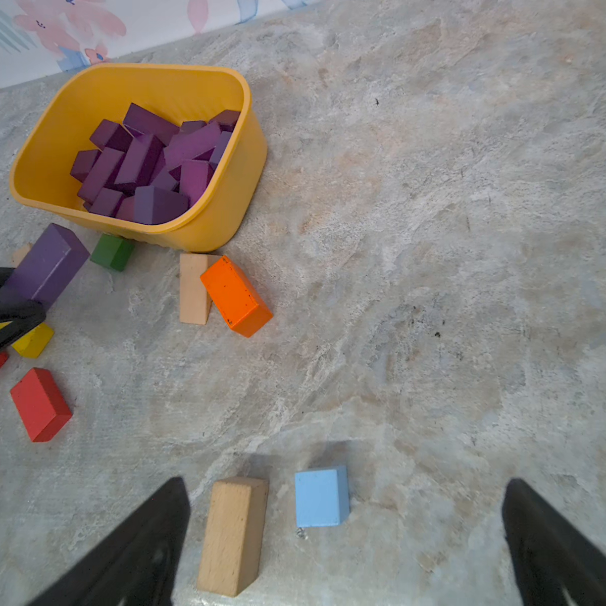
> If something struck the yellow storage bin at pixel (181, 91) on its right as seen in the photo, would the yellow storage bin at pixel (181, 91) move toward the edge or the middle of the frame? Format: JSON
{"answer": "the edge"}
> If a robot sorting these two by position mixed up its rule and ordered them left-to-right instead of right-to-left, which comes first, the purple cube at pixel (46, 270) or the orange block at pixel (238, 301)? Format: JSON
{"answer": "the purple cube"}
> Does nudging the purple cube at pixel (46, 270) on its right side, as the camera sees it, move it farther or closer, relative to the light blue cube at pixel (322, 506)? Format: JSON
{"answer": "farther"}
